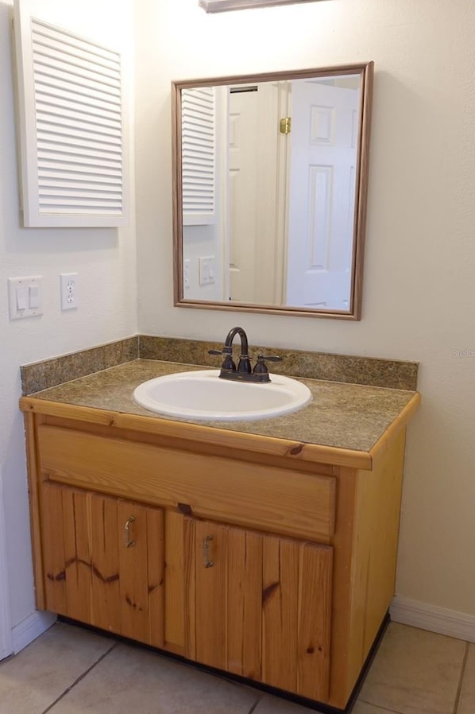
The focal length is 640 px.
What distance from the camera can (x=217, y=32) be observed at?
1953 millimetres

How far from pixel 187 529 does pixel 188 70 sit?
1.40m

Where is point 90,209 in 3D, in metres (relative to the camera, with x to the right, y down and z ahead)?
(-0.44, -0.44, 1.93)

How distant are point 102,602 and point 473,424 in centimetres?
116

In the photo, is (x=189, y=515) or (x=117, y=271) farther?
(x=117, y=271)

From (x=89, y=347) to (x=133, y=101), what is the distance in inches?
32.6

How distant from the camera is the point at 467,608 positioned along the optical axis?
193 centimetres

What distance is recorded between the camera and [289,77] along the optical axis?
1.86 metres

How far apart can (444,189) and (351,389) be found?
2.02ft

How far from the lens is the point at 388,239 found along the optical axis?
72.5 inches

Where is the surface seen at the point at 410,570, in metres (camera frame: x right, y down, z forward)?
(0.54, 0.66, 1.99)

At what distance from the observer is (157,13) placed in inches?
80.1

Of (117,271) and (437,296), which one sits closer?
(437,296)

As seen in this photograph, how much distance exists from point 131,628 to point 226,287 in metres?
1.06

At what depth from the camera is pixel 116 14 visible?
2.01m

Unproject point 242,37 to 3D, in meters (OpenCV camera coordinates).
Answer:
(0.02, -0.96, 1.92)

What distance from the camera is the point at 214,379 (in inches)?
76.5

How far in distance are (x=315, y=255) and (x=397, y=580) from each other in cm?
105

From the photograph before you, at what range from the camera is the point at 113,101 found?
1.98m

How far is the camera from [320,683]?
1556 millimetres
